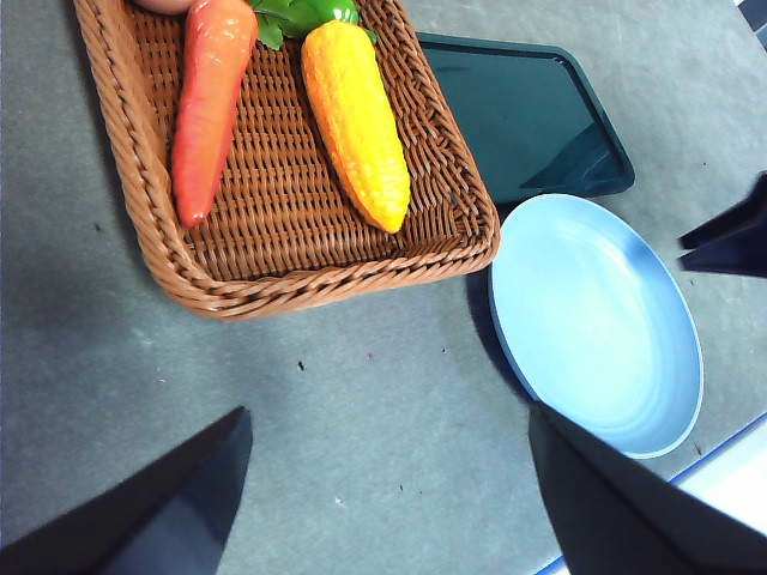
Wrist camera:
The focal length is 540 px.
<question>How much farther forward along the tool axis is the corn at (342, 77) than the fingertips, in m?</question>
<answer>0.247</answer>
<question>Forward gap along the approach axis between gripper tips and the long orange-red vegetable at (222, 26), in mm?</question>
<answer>230</answer>
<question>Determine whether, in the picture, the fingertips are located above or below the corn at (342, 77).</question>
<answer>Below</answer>
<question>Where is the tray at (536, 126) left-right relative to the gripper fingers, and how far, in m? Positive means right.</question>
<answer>0.128</answer>
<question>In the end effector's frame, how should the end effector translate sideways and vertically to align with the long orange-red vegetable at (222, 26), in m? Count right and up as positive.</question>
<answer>[-0.096, 0.101]</answer>
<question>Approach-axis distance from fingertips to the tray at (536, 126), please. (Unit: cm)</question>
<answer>40.7</answer>
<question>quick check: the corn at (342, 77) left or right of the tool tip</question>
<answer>left</answer>
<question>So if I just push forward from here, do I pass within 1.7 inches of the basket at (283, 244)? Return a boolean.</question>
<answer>False</answer>
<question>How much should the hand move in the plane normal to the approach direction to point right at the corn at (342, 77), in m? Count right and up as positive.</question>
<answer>[-0.031, 0.075]</answer>
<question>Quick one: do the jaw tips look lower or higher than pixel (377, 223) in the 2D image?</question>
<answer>Lower</answer>
